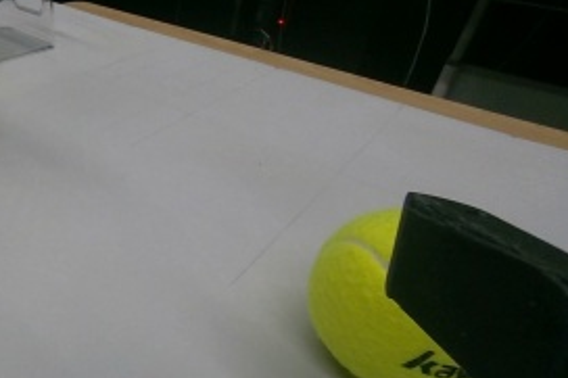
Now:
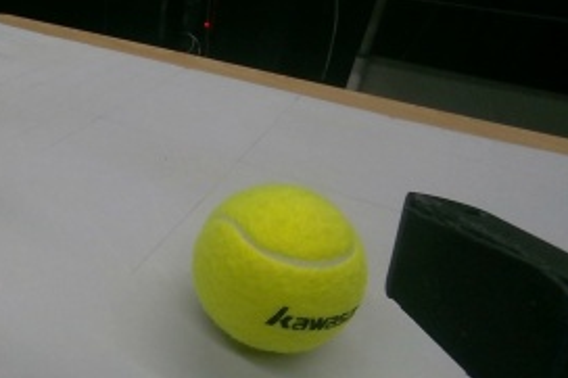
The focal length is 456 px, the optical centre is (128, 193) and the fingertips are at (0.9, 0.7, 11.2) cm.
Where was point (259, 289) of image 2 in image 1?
[401, 327]
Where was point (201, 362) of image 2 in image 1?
out of view
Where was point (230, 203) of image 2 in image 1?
[361, 225]
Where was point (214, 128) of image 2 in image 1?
[310, 134]
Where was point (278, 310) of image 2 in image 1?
[422, 353]
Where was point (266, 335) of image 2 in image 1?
[399, 377]
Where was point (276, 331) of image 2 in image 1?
[414, 375]
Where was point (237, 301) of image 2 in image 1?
[369, 337]
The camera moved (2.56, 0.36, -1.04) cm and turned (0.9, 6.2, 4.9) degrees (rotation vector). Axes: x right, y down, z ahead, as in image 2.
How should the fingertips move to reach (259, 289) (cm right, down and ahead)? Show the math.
Match in image 1: (401, 327)
Lens distortion: small
Without the rotation = (401, 327) rotated by (-0.9, -6.2, -4.9) degrees = (349, 306)
Shift in x = 349 - 259 = 90 px
Pixels from centre = 349 - 128 = 221 px
Depth = (focal length × move right - pixels from centre × move ahead) / shift = (456 × 2.56 - 221 × (-1.04)) / 90 = (1167.36 - (-229.84)) / 90 = 1397.2 / 90 = 15.5 cm
Right of the camera = (x - centre x) × depth / focal length = (259 - 128) × 15.5 / 456 = 4.5 cm
Down from the camera = (y - centre y) × depth / focal length = (289 - 193) × 15.5 / 456 = 3.3 cm
Offset = (right, down, depth) - fingertips = (4.5, 3.3, 15.5) - (0.9, 0.7, 11.2) = (3.6, 2.6, 4.3) cm
Is that point where the fingertips would close? no
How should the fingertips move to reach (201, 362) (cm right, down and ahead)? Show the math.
Match in image 1: out of view, so can't triangulate
Estimated depth ≈ 18.3 cm
Right of the camera = (x - centre x) × depth / focal length = (201 - 128) × 18.3 / 456 = 2.9 cm
Down from the camera = (y - centre y) × depth / focal length = (362 - 193) × 18.3 / 456 = 6.8 cm
Offset = (right, down, depth) - fingertips = (2.9, 6.8, 18.3) - (0.9, 0.7, 11.2) = (2.0, 6.1, 7.1) cm
Is that point where the fingertips would close? no
